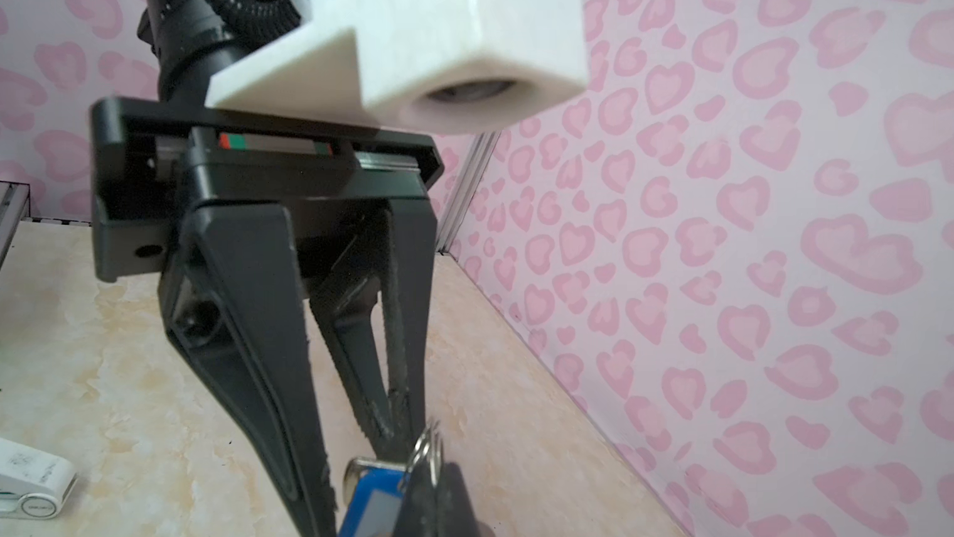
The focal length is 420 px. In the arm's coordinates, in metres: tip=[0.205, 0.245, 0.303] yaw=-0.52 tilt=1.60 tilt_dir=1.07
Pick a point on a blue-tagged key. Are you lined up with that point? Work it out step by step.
Blue-tagged key: at (365, 510)
Where the gripper would land, going straight down: below the image
Offset right in the image: about -0.007 m
Offset up in the image: about 0.011 m
Image right, in the arm's axes = (cos(yaw), sin(yaw)) = (cos(-0.52), sin(-0.52)) = (0.868, -0.497)
Image up, in the arm's axes = (-sin(yaw), cos(yaw)) = (0.497, 0.868)
Move = offset right * image right + offset up * image up = -0.007 * (0.868, -0.497) + 0.011 * (0.497, 0.868) = (-0.001, 0.013) m
Goal = tip + move = (0.205, 0.245) + (-0.001, 0.013) = (0.204, 0.258) m
Distance to move = sqrt((-0.001)^2 + 0.013^2) = 0.013 m
Lined up (within 0.02 m)? 0.013 < 0.02, so yes
